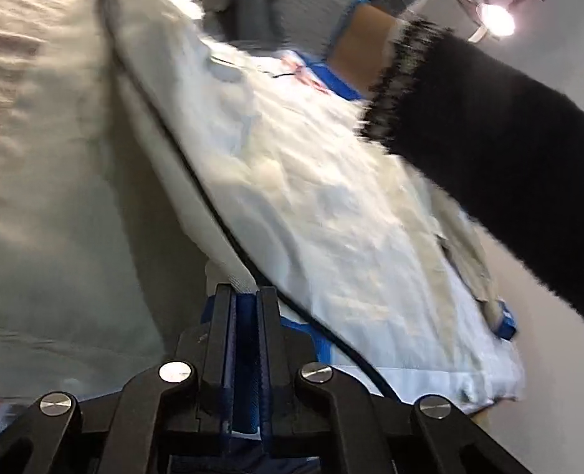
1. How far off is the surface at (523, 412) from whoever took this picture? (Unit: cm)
Around 113.5 cm.
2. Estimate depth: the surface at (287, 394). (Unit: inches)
Roughly 3.1 in from the viewpoint.
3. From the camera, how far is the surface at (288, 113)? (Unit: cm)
It's about 44.1 cm away.
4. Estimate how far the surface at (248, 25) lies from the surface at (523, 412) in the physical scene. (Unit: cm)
About 152.2 cm, straight-line.
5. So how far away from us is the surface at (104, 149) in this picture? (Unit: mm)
Estimated at 204 mm.
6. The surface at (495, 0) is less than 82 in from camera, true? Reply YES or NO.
YES
